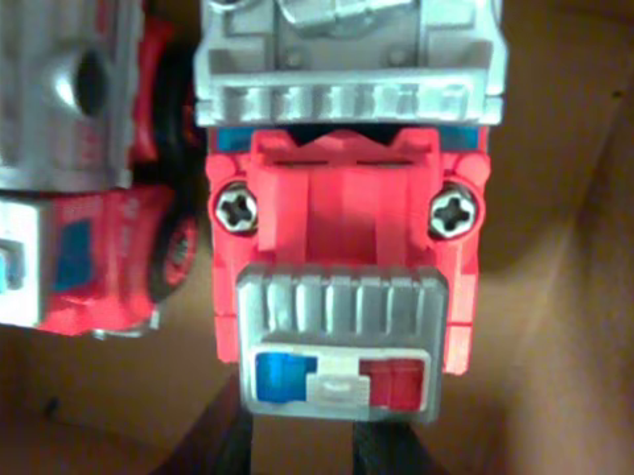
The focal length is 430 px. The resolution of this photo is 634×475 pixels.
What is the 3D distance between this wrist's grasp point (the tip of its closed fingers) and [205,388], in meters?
0.077

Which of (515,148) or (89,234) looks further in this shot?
(515,148)

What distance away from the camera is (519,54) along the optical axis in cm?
12.6

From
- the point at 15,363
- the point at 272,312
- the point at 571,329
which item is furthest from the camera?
the point at 15,363

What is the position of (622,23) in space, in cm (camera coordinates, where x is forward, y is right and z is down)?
(12.2, 8.4, -5.9)

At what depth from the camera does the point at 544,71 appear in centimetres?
12.8

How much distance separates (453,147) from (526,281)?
0.078 metres

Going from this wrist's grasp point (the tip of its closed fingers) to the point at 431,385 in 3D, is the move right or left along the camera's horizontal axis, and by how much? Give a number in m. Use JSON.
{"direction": "right", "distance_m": 0.024}

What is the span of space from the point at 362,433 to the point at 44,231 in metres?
0.069

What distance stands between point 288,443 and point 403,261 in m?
0.117

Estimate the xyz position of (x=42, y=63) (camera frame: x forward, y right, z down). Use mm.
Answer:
(73, -49, -31)

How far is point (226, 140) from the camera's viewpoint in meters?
0.084

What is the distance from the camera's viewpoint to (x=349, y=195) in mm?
74

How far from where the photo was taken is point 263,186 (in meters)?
0.075

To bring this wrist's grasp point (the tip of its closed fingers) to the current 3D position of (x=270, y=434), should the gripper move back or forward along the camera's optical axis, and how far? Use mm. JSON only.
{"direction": "forward", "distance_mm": 67}

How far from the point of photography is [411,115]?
3.04 inches

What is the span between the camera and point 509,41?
125 millimetres

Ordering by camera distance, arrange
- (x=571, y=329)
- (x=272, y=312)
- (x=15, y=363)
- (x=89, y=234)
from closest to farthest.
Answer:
(x=272, y=312), (x=89, y=234), (x=571, y=329), (x=15, y=363)

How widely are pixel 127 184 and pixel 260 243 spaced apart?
40mm

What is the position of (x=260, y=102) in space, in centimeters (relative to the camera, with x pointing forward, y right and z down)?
(7.7, -1.0, -2.5)

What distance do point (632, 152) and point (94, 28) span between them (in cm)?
13.6

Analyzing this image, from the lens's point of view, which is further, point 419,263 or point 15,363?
point 15,363

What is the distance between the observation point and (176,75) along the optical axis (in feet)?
0.337

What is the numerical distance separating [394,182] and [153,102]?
63mm

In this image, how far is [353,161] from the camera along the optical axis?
7.5cm

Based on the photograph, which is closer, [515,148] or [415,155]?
[415,155]

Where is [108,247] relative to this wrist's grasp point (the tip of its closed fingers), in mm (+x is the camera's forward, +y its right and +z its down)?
(3, -42, -32)
